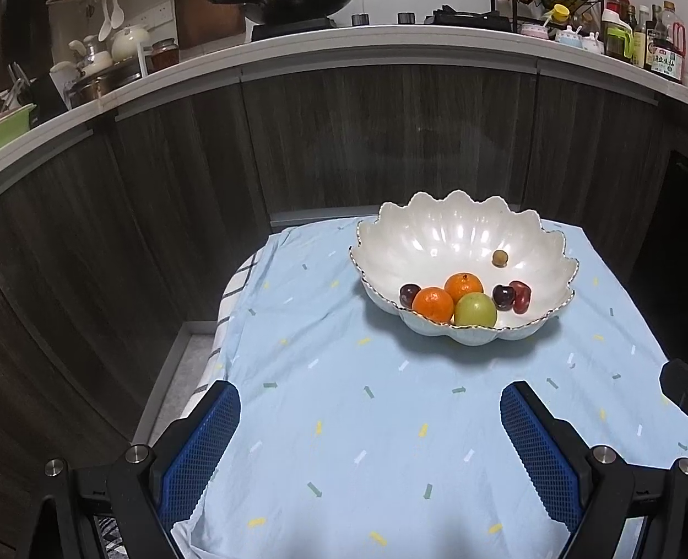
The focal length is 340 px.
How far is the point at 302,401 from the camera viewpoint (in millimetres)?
322

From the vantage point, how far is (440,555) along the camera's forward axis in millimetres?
187

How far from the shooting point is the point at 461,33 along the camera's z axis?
0.462 m

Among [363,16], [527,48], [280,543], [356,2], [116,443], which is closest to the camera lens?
[280,543]

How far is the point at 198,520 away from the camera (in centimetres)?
21.3

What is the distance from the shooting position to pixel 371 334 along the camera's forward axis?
38.3 centimetres

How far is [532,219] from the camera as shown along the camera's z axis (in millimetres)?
431

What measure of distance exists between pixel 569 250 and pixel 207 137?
73.4 cm

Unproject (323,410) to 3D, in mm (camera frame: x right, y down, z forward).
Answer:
(-22, 126, 311)

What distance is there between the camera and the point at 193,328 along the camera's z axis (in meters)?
1.049

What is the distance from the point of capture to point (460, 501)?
221 millimetres

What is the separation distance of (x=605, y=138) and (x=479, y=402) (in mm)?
689

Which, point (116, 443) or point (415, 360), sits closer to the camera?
point (415, 360)

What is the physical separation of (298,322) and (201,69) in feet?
1.759

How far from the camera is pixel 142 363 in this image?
792 mm

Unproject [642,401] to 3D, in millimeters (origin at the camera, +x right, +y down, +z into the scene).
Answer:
(322, 131, 242)

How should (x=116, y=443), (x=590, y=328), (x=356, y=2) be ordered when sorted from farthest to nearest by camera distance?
(x=356, y=2)
(x=116, y=443)
(x=590, y=328)

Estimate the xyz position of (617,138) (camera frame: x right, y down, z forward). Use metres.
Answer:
(0.623, -0.337, 0.542)

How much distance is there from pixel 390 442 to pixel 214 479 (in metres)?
0.166

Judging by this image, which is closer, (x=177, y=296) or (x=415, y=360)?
(x=415, y=360)

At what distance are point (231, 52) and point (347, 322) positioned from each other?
0.544 m

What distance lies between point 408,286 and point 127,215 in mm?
762

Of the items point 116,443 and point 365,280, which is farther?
point 116,443
